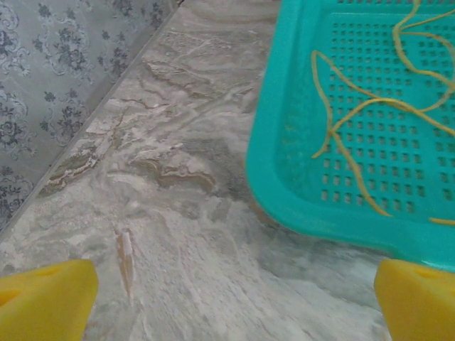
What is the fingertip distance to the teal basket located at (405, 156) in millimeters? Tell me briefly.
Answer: roughly 209mm
